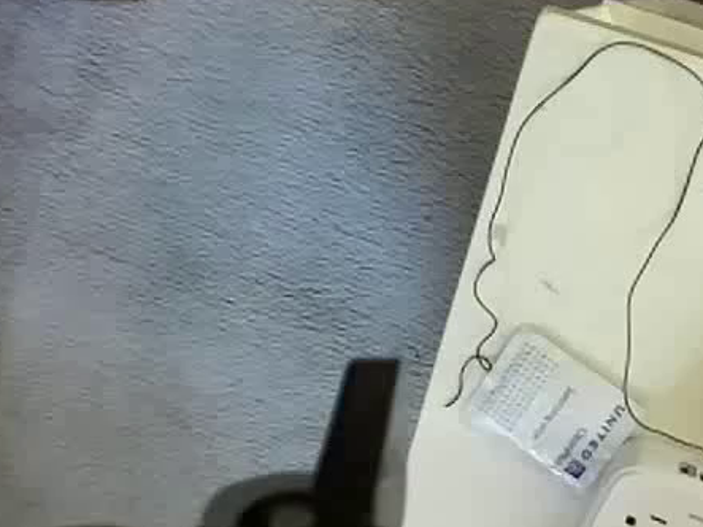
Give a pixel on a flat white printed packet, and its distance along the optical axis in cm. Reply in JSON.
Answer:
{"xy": [553, 410], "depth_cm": 60.5}

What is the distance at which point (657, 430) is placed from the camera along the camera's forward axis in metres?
0.592

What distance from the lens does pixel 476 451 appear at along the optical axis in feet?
2.061

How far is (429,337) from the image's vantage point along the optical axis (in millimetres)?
1338

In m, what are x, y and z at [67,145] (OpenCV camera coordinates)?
(-0.336, -0.143, 1.459)

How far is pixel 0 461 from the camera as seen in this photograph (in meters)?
1.594

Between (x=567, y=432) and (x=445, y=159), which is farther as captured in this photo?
(x=445, y=159)

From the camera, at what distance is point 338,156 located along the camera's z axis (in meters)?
1.333

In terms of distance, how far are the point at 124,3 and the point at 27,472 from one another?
62.2 centimetres

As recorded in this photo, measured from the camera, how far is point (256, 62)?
4.413 ft

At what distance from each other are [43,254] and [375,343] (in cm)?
44.2

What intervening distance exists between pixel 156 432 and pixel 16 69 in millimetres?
473

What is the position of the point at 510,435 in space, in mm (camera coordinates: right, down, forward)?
(85, 92, 617)

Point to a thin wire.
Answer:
[695, 153]

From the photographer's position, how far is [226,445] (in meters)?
1.462

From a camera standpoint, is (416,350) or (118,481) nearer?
(416,350)

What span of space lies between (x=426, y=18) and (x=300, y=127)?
194 millimetres

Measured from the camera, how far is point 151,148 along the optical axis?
1.417m
